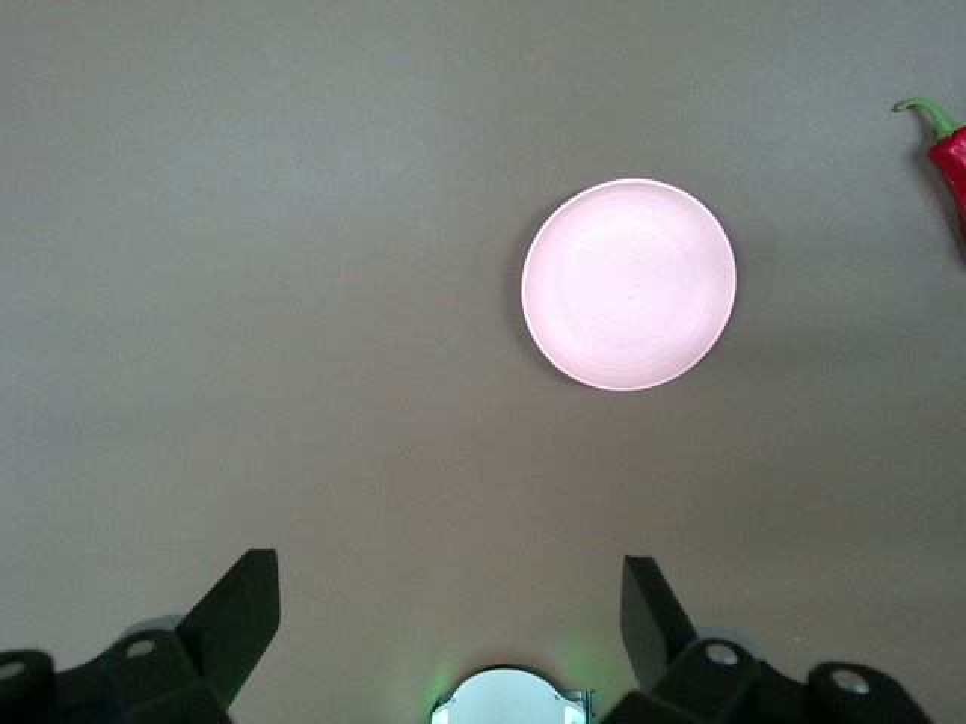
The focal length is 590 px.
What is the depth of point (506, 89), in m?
0.531
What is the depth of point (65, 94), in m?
0.553
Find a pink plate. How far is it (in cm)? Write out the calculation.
Position in the image: (630, 285)
Edges: (551, 362), (706, 207)
Size in pixels = √((706 - 551)² + (362 - 207)²) = 219 px
True size ≈ 19.9 cm
Depth = focal length × true size / size in pixels = 590 × 19.9 / 219 = 53.6 cm
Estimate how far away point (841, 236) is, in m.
0.547
